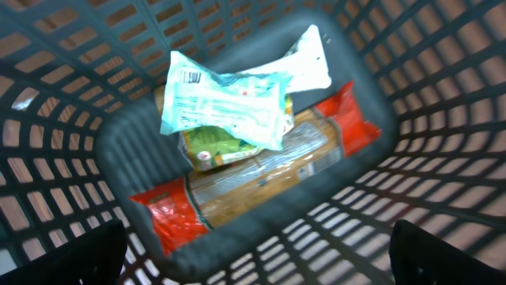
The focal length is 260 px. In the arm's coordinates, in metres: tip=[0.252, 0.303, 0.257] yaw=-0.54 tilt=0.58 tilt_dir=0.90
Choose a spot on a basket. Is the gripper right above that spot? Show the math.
Basket: at (87, 154)
Spot straight below the gripper: (238, 194)
Gap right in the image ~ -0.173 m
Gap up in the image ~ 0.043 m
Image right, in the arm's axes = (cos(yaw), sin(yaw)) = (cos(-0.54), sin(-0.54)) = (0.858, -0.514)
Image up, in the arm's axes = (-sin(yaw), cos(yaw)) = (0.514, 0.858)
Move = gap right * image right + gap up * image up = -0.173 * (0.858, -0.514) + 0.043 * (0.514, 0.858) = (-0.126, 0.126) m
Target = tip + move = (0.252, 0.303) + (-0.126, 0.126) = (0.126, 0.429) m
Length of the move = sqrt((-0.126)**2 + 0.126**2) = 0.178 m
Lined up (within 0.02 m)? 0.178 >= 0.02, so no
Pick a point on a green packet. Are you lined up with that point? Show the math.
Green packet: at (211, 149)
Spot straight below the gripper: (238, 194)
Gap right in the image ~ -0.031 m
Gap up in the image ~ 0.049 m
Image right, in the arm's axes = (cos(yaw), sin(yaw)) = (cos(-0.54), sin(-0.54)) = (0.858, -0.514)
Image up, in the arm's axes = (-sin(yaw), cos(yaw)) = (0.514, 0.858)
Move = gap right * image right + gap up * image up = -0.031 * (0.858, -0.514) + 0.049 * (0.514, 0.858) = (-0.001, 0.058) m
Target = tip + move = (0.252, 0.303) + (-0.001, 0.058) = (0.251, 0.361) m
Length of the move = sqrt((-0.001)**2 + 0.058**2) = 0.058 m
Lined up (within 0.02 m)? 0.058 >= 0.02, so no
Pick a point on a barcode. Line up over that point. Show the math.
Barcode: at (188, 77)
Spot straight below the gripper: (238, 194)
Gap right in the image ~ -0.054 m
Gap up in the image ~ 0.120 m
Image right, in the arm's axes = (cos(yaw), sin(yaw)) = (cos(-0.54), sin(-0.54)) = (0.858, -0.514)
Image up, in the arm's axes = (-sin(yaw), cos(yaw)) = (0.514, 0.858)
Move = gap right * image right + gap up * image up = -0.054 * (0.858, -0.514) + 0.120 * (0.514, 0.858) = (0.015, 0.131) m
Target = tip + move = (0.252, 0.303) + (0.015, 0.131) = (0.267, 0.434) m
Length of the move = sqrt(0.015**2 + 0.131**2) = 0.132 m
Lined up to begin with (within 0.02 m)? 0.132 >= 0.02, so no
